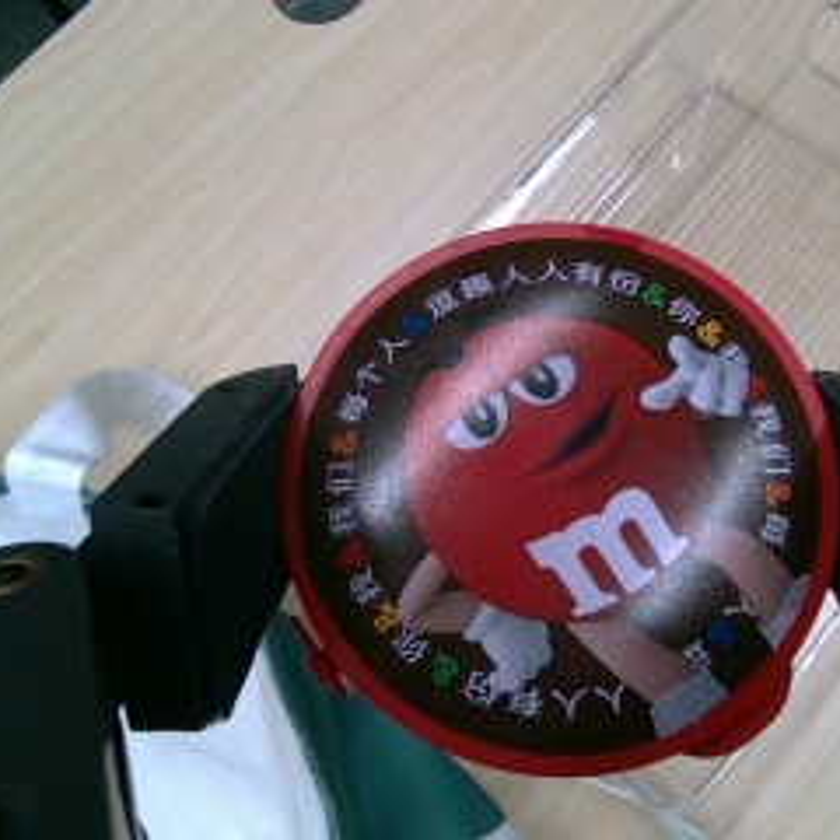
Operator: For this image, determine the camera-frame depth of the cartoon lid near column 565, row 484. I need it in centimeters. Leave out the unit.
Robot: 8.1
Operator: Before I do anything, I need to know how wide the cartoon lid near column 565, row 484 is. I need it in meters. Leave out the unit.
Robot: 0.060
